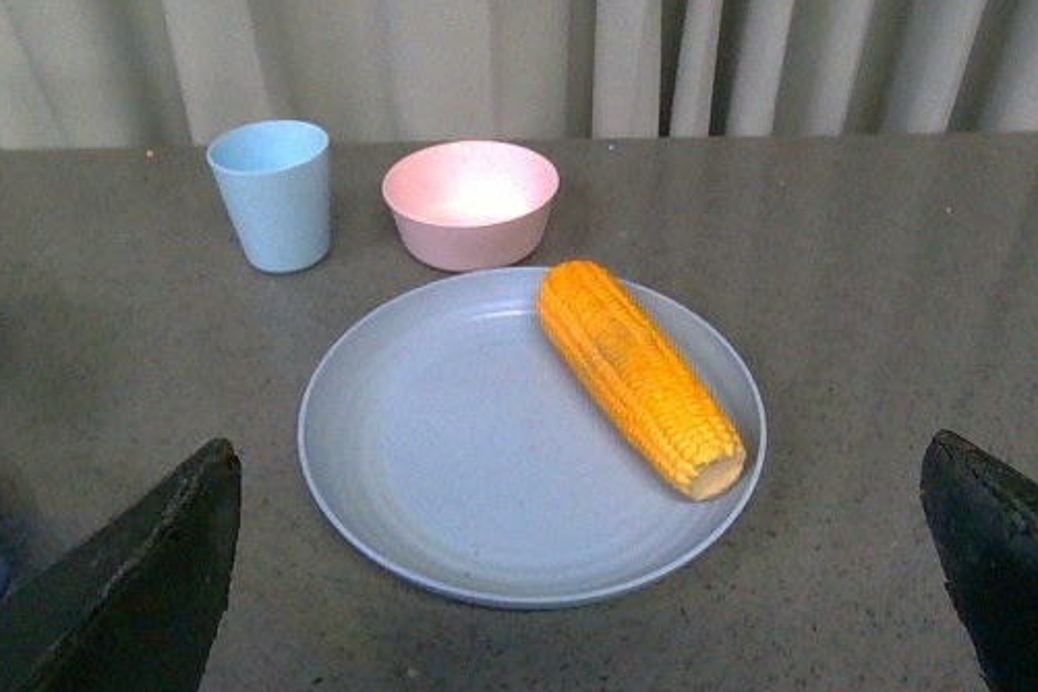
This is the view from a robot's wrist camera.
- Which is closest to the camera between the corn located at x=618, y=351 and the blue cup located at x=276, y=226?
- The corn.
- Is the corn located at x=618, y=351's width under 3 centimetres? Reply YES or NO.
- NO.
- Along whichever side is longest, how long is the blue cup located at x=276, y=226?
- 10.4 centimetres.
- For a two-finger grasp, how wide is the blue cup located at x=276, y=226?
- 6.7 centimetres.
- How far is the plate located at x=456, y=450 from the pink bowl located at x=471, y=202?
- 24.5 centimetres.
